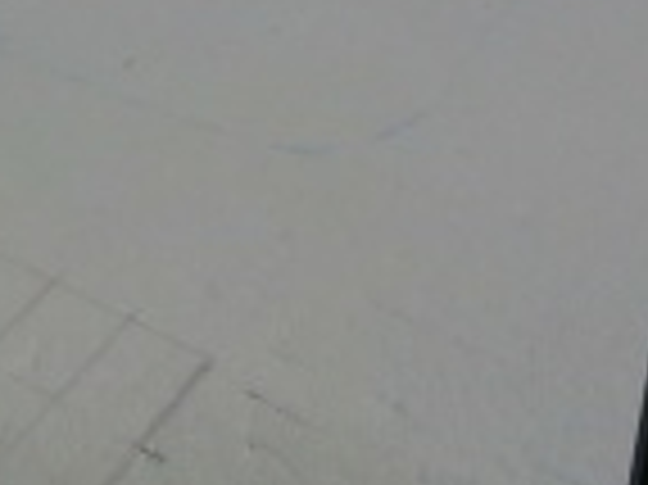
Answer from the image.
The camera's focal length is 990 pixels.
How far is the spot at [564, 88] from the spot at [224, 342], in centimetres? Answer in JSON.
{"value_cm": 11.3}
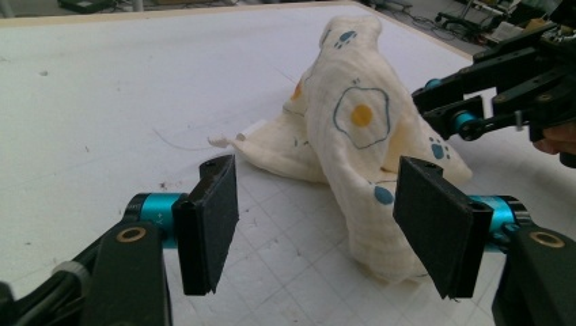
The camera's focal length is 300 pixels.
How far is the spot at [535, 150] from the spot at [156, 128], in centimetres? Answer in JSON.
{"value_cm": 35.5}
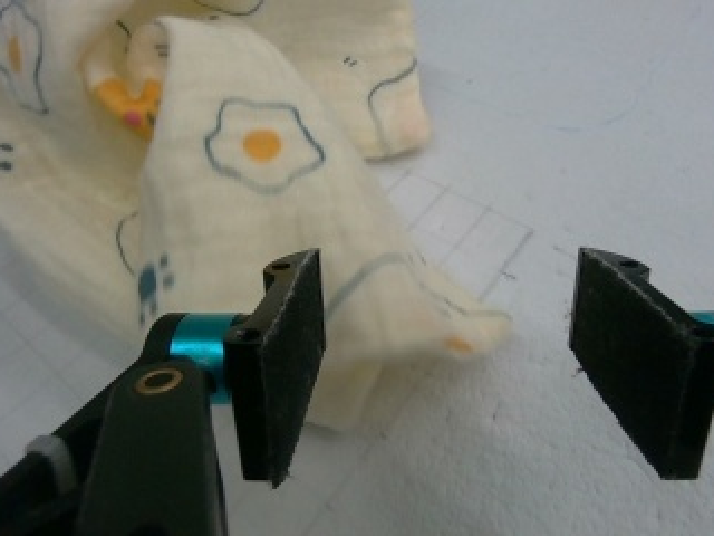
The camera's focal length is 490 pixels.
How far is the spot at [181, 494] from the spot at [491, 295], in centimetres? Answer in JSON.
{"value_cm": 13.3}
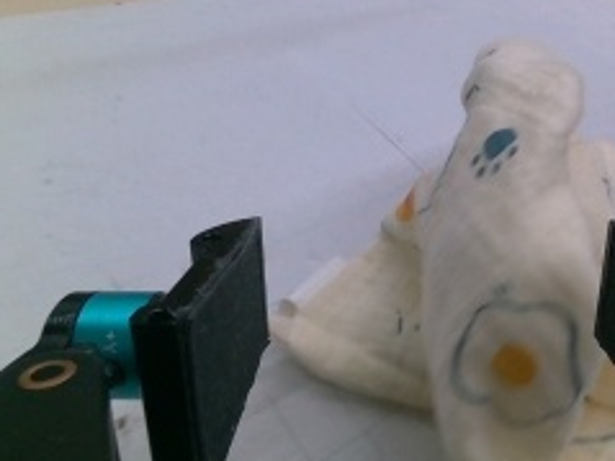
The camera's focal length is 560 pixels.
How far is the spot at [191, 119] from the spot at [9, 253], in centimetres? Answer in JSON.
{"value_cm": 10.2}
